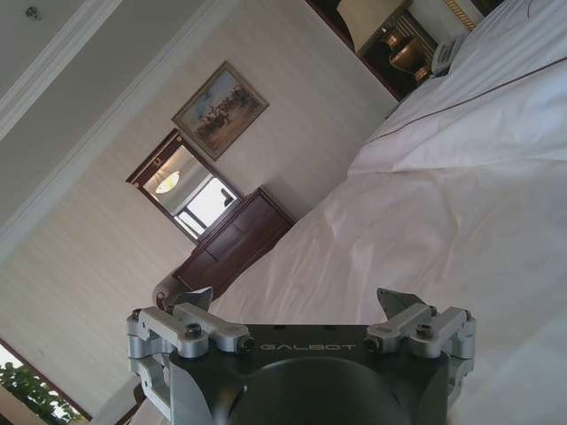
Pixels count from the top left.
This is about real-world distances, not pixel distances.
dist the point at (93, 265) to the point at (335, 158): 2.8 m
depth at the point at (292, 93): 3.5 m
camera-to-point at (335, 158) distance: 3.6 m
